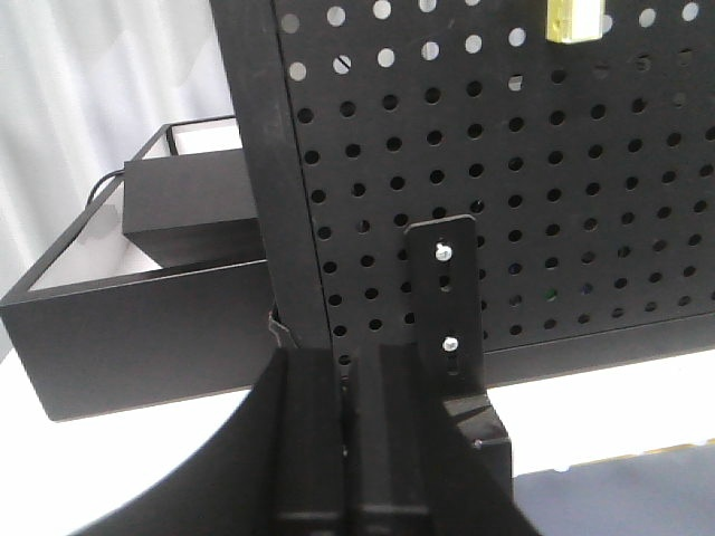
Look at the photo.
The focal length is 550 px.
Which lies at a shorter distance from the camera: the black open box at pixel (x=134, y=324) or the point at (x=28, y=259)? If something is missing from the image, reply "can't see it".
the black open box at pixel (x=134, y=324)
From this vantage point, how far off is the point at (x=611, y=266)?
around 0.244 m
Where in the image can you see the screwed bracket? If something is missing from the image, reply "can't see it".
(x=444, y=290)
Distance from the point at (x=553, y=121) to the point at (x=293, y=362)?
around 0.163 m
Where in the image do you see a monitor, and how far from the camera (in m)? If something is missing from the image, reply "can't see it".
can't see it
